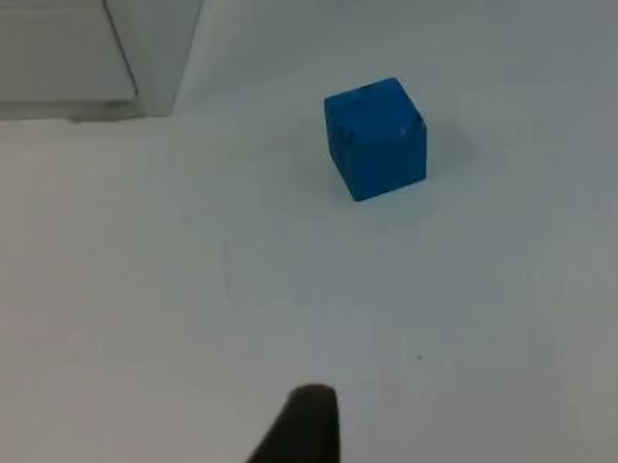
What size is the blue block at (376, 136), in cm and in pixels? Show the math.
Real span ≈ 6.8 cm
Edge pixels: (360, 87), (394, 190)
Span in pixels = √((394 − 360)² + (190 − 87)²) = 108 px
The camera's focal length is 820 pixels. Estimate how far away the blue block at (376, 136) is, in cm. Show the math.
Depth = focal length × real span / span in pixels = 820 × 6.8 / 108 = 51.6 cm
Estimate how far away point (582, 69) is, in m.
0.596
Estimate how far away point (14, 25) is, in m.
0.513
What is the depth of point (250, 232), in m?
0.509
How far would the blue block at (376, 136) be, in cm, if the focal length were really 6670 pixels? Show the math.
Depth = focal length × real span / span in pixels = 6670 × 6.8 / 108 = 420.0 cm
